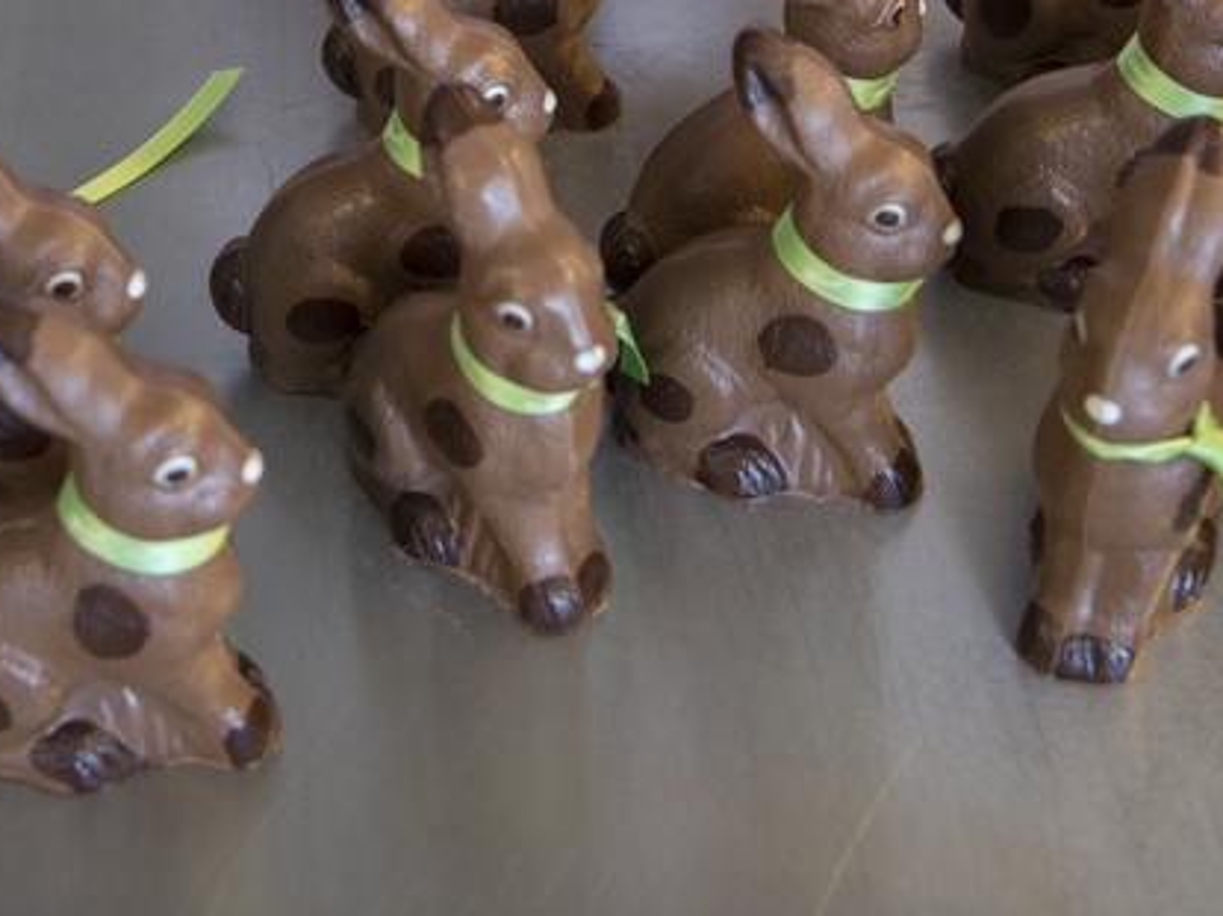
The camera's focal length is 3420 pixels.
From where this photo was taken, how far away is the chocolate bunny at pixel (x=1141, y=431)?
93 centimeters
